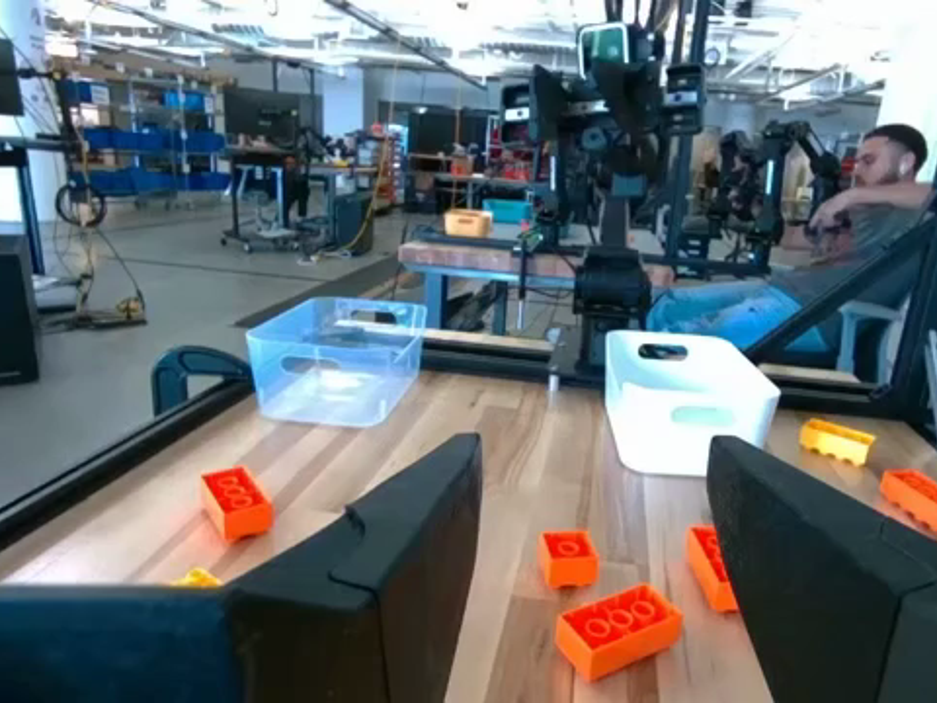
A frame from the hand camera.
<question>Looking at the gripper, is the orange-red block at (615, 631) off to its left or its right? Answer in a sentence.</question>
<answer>Compared with the jaws, the orange-red block at (615, 631) is off to the right.</answer>
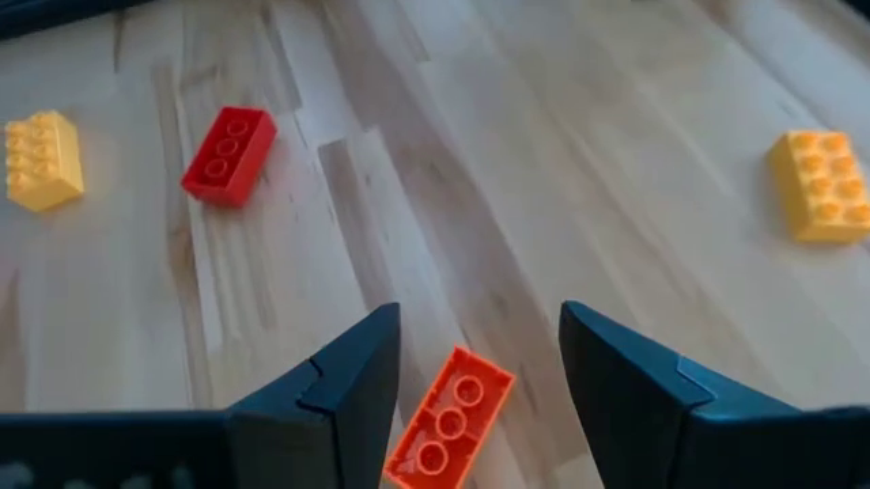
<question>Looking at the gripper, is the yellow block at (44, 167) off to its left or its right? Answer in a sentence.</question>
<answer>Compared with the jaws, the yellow block at (44, 167) is off to the left.</answer>
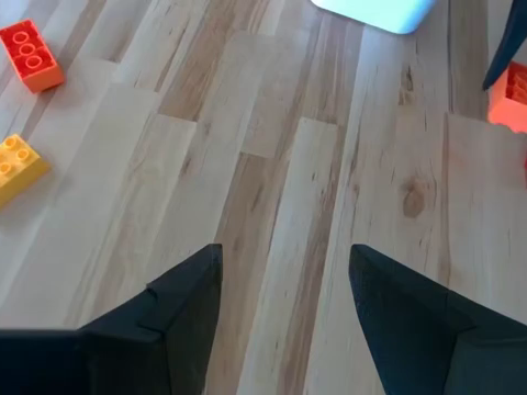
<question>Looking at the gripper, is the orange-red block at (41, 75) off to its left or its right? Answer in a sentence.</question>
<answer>Compared with the jaws, the orange-red block at (41, 75) is off to the left.</answer>
